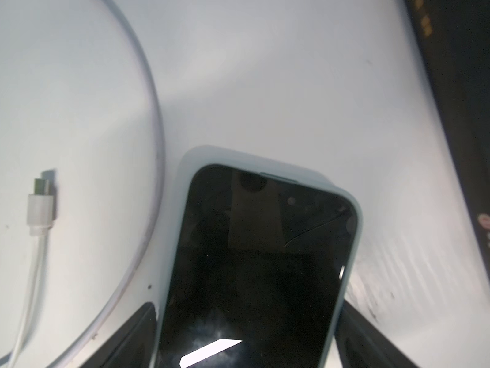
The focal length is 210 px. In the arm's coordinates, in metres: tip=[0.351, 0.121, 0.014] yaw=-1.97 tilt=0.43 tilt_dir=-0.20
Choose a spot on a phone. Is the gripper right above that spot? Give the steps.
Phone: at (265, 243)
Spot straight below the gripper: (239, 307)
Gap right in the image ≈ 0.011 m
Gap up in the image ≈ 0.030 m
Image right, in the arm's axes = (cos(yaw), sin(yaw)) = (cos(-1.97), sin(-1.97)) = (-0.389, -0.921)
Image up, in the arm's axes = (-sin(yaw), cos(yaw)) = (0.921, -0.389)
Move = gap right × image right + gap up × image up = 0.011 × (-0.389, -0.921) + 0.030 × (0.921, -0.389) = (0.023, -0.022) m
Goal = tip + move = (0.351, 0.121) + (0.023, -0.022) = (0.374, 0.099) m
Length of the move = √(0.023² + (-0.022)²) = 0.032 m
Lined up (within 0.02 m)? 0.032 ≥ 0.02, so no
